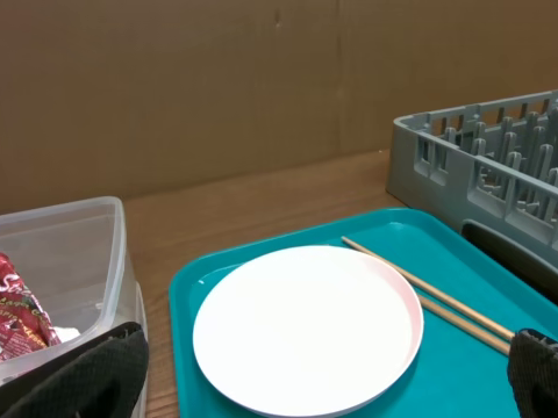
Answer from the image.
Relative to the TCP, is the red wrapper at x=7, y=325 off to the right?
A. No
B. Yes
A
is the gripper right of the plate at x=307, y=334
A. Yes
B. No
A
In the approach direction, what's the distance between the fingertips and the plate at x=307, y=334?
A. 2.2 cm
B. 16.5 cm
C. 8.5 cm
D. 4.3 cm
B
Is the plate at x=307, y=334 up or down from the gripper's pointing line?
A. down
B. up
A
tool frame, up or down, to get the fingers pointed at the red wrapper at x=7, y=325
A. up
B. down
B
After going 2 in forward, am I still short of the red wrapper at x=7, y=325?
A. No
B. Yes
B
